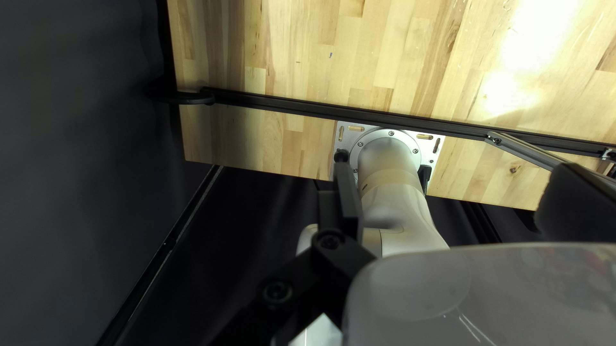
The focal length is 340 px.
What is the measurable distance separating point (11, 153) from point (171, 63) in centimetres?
28.1

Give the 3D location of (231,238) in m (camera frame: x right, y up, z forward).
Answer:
(-0.185, -0.147, 0.826)

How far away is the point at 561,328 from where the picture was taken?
6.0 cm

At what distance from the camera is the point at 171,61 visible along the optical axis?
59.0 centimetres

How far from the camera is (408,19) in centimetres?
49.7

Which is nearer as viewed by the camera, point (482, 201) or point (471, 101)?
point (471, 101)

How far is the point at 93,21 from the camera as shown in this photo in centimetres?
48.4

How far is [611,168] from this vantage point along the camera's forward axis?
580 millimetres

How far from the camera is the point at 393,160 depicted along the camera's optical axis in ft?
1.628

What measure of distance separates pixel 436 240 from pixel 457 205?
60.1 cm

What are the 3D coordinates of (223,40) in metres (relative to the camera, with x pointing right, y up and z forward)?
(-0.133, 0.220, 0.542)

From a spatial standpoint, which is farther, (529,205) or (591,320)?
(529,205)

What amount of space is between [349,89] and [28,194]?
1.543 feet

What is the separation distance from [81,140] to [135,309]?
13.72 inches

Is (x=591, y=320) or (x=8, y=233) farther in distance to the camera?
(x=8, y=233)

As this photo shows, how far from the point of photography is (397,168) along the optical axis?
0.477 m

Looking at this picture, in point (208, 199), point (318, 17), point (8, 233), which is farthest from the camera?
point (208, 199)

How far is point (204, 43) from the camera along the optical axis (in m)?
0.549

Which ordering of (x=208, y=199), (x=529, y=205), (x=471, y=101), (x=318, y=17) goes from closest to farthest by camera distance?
(x=318, y=17) → (x=471, y=101) → (x=529, y=205) → (x=208, y=199)

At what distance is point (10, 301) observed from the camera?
1.384ft

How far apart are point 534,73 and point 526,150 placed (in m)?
0.138

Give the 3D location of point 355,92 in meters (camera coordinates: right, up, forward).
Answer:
(0.079, 0.143, 0.564)

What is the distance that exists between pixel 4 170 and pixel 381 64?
1.694 feet
